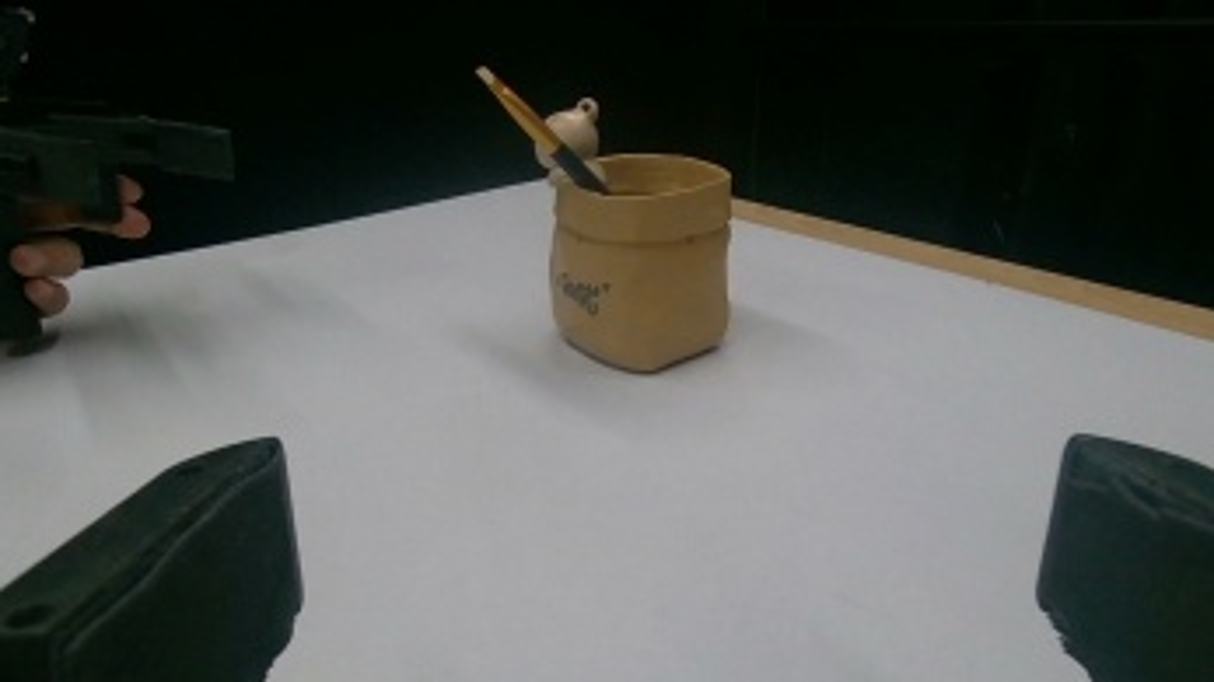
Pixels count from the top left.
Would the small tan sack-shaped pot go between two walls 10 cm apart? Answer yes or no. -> Yes
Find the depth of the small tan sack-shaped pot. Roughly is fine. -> 30 cm
